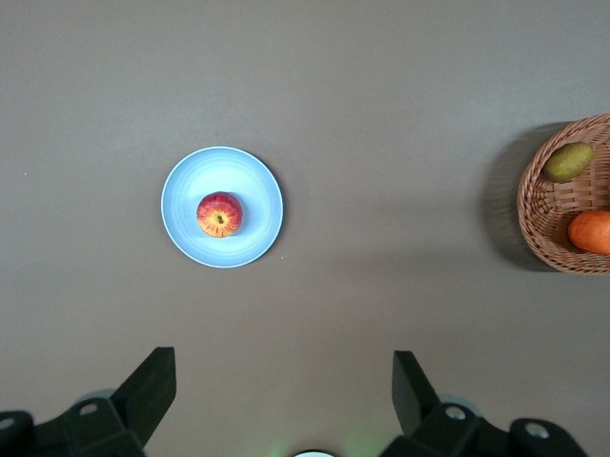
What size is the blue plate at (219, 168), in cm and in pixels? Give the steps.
Physical size: about 19.8 cm
Edge pixels: (222, 147), (222, 268)
Size in the image = 268 - 147 = 121 px
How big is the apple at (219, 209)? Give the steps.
Physical size: about 7.0 cm
Edge pixels: (219, 191), (219, 237)
Size in the image = 237 - 191 = 46 px
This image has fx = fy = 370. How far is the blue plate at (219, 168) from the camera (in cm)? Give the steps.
Distance = focal length * physical size / size in the image = 370 * 19.8 / 121 = 60.5 cm
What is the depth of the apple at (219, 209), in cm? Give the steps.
Distance = focal length * physical size / size in the image = 370 * 7.0 / 46 = 56.3 cm
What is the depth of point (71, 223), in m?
0.630
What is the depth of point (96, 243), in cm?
63.7
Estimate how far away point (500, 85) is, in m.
0.585
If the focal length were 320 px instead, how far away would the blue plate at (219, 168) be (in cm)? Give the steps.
Distance = focal length * physical size / size in the image = 320 * 19.8 / 121 = 52.4 cm
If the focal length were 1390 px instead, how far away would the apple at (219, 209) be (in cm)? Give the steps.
Distance = focal length * physical size / size in the image = 1390 * 7.0 / 46 = 211.5 cm
